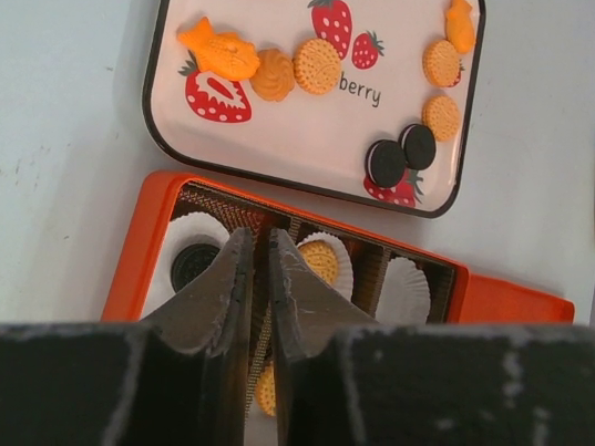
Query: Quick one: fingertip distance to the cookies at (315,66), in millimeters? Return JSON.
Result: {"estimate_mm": 280}
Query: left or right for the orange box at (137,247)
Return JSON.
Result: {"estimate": "left"}
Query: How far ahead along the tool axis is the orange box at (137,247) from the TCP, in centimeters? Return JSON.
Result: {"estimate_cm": 8.4}
